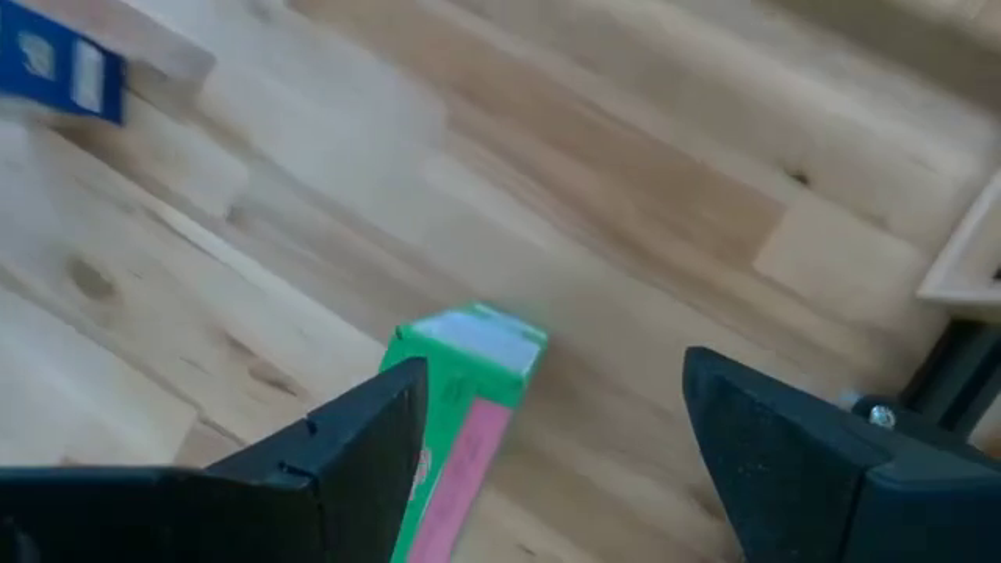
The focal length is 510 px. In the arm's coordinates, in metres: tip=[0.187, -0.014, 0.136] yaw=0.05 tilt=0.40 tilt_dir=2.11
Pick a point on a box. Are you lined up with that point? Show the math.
Box: at (60, 71)
Where the gripper would land: (590, 318)
Gap right in the picture ≈ -0.265 m
Gap up in the picture ≈ 0.126 m
Picture right, in the arm's axes = (cos(yaw), sin(yaw)) = (cos(0.05), sin(0.05)) = (0.999, 0.050)
Picture up, in the arm's axes = (-sin(yaw), cos(yaw)) = (-0.050, 0.999)
Move = gap right × picture right + gap up × picture up = -0.265 × (0.999, 0.050) + 0.126 × (-0.050, 0.999) = (-0.271, 0.113) m
New position = tip + move = (0.187, -0.014) + (-0.271, 0.113) = (-0.084, 0.099) m
Length of the move = √((-0.271)² + 0.113²) = 0.294 m
Lined up (within 0.02 m)? 0.294 ≥ 0.02, so no
